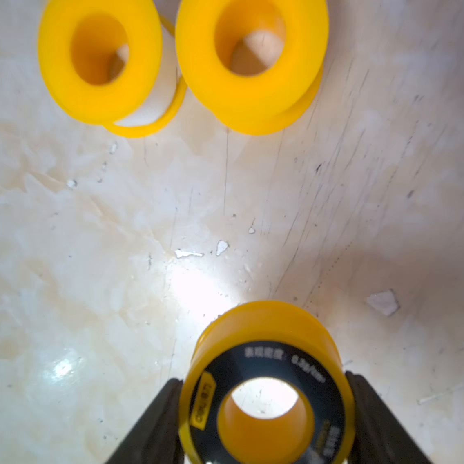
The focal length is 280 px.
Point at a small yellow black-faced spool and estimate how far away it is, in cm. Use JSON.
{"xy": [268, 339], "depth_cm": 7.7}
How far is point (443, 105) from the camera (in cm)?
11.5
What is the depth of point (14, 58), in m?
0.143
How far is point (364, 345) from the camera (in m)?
0.130
